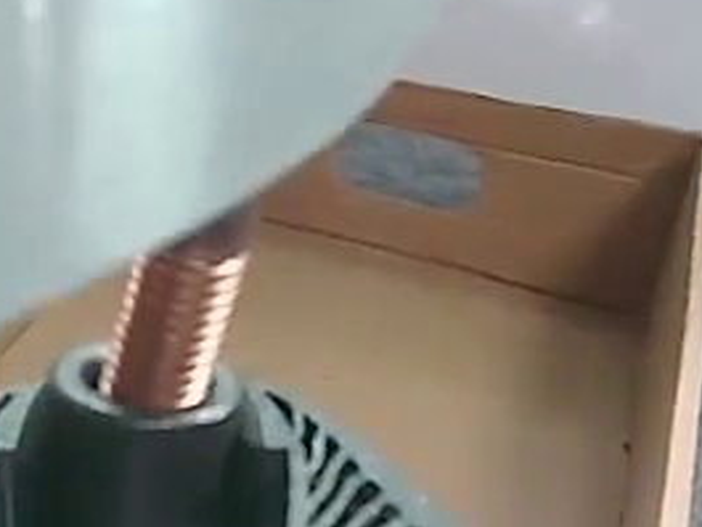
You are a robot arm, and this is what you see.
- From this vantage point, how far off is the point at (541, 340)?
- 38.2 cm.
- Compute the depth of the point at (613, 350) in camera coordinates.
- 38.1 cm.
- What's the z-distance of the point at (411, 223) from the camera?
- 40.3 cm.
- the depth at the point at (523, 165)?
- 37.7 cm.
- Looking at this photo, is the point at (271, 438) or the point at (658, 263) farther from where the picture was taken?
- The point at (658, 263).
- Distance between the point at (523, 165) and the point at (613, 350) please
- 6.3 cm.
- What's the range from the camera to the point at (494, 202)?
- 38.8 cm.
